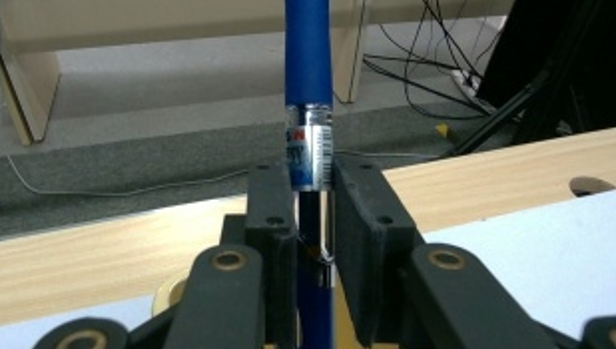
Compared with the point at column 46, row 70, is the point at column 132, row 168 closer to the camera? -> yes
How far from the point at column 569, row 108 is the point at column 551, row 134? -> ~0.11 m
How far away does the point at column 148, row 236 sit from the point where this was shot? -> ~0.35 m
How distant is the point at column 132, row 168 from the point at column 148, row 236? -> ~1.15 m
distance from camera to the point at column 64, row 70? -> ~1.86 m
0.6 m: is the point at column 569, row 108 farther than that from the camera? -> yes
